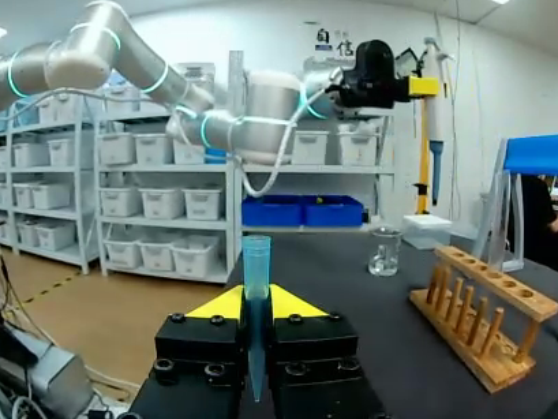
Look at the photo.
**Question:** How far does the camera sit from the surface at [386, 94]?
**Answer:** Approximately 15.3 in

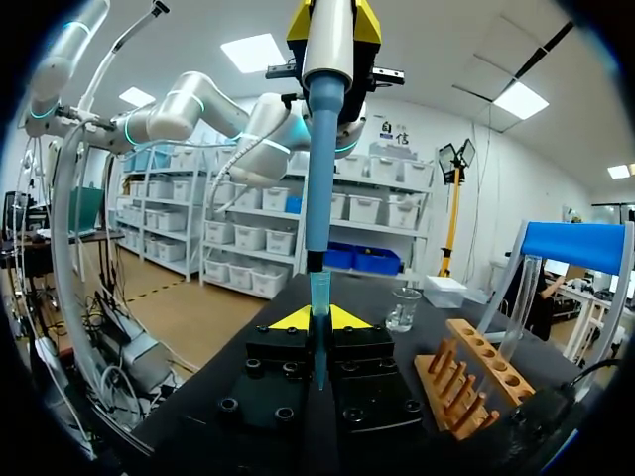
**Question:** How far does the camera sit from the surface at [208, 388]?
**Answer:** Approximately 6.6 in

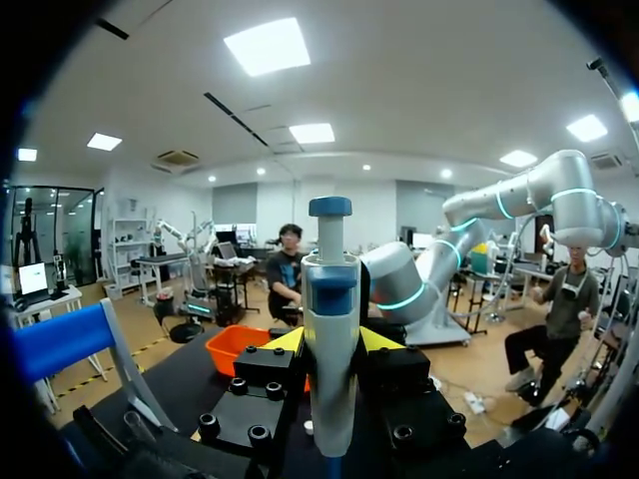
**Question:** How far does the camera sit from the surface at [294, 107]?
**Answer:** Approximately 82.5 in

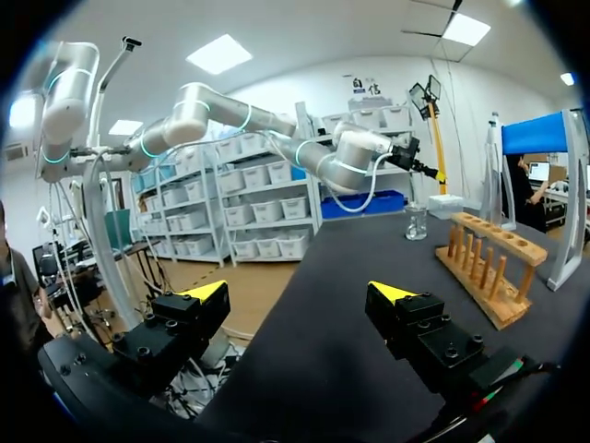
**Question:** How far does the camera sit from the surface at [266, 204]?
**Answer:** Approximately 84.1 in

